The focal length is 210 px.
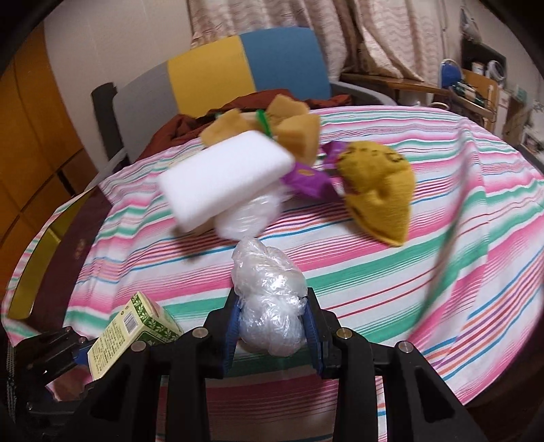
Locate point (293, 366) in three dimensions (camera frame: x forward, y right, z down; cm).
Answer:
(10.2, 1.3, 7.2)

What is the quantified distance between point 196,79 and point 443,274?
1.077m

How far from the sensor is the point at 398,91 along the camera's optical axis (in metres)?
0.713

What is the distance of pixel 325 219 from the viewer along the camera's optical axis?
176 mm

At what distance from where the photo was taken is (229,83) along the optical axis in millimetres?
750

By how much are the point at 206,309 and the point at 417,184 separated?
9.56 inches

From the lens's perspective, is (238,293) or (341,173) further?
(341,173)

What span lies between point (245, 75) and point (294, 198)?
893mm

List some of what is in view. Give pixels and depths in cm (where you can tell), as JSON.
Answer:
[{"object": "crumpled clear plastic bag", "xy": [269, 299]}, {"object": "white foam block", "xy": [224, 177], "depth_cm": 14.0}, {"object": "purple wrapper", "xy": [306, 177], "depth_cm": 16.8}, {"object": "mustard knitted hat", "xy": [377, 187], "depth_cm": 12.9}]

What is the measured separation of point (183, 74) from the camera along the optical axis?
2.275ft

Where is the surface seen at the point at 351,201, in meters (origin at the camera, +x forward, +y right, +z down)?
(0.155, 0.063, -0.029)

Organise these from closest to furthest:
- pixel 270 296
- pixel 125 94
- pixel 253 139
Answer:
pixel 270 296 → pixel 253 139 → pixel 125 94

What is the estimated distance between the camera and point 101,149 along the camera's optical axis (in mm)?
1023

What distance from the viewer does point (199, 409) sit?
0.042 meters

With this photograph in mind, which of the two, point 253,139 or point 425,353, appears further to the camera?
point 253,139

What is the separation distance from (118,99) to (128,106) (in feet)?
0.331

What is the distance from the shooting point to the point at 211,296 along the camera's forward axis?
0.144 meters

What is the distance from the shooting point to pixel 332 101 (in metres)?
0.527
